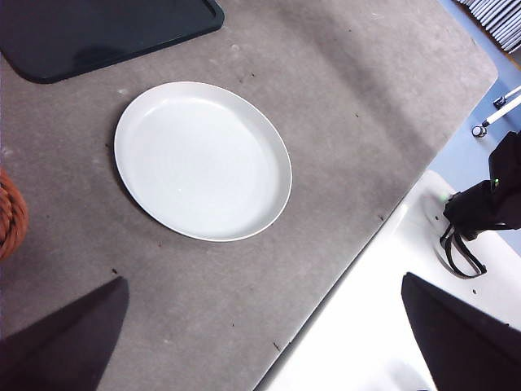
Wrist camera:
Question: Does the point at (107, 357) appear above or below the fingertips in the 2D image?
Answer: Below

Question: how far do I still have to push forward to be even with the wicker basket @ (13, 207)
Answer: 0.120 m

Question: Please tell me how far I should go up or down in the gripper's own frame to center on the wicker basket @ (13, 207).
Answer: Down 0.021 m

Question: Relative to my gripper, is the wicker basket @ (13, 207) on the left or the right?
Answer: Left

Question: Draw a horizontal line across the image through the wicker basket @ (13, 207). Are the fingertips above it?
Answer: No

